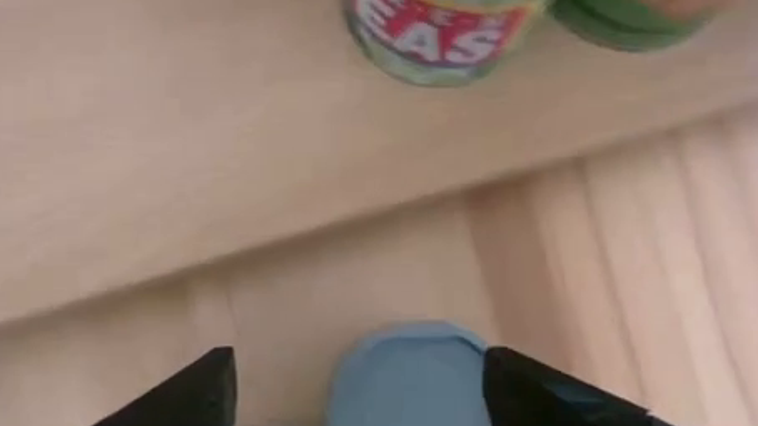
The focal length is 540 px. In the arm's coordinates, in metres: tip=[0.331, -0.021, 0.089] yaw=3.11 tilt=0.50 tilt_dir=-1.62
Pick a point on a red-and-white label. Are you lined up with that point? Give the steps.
Red-and-white label: at (444, 37)
Spot straight below the gripper: (348, 358)
Gap right in the picture ≈ 0.022 m
Gap up in the picture ≈ 0.085 m
Picture right, in the arm's axes = (cos(yaw), sin(yaw)) = (cos(3.11), sin(3.11)) = (-1.000, 0.032)
Picture up, in the arm's axes = (-sin(yaw), cos(yaw)) = (-0.032, -1.000)
Move = gap right × picture right + gap up × picture up = 0.022 × (-1.000, 0.032) + 0.085 × (-0.032, -1.000) = (-0.025, -0.084) m
New position = tip + move = (0.331, -0.021) + (-0.025, -0.084) = (0.306, -0.105) m
Distance to move = √((-0.025)² + (-0.084)²) = 0.088 m
Lined up (within 0.02 m)? 0.088 ≥ 0.02, so no
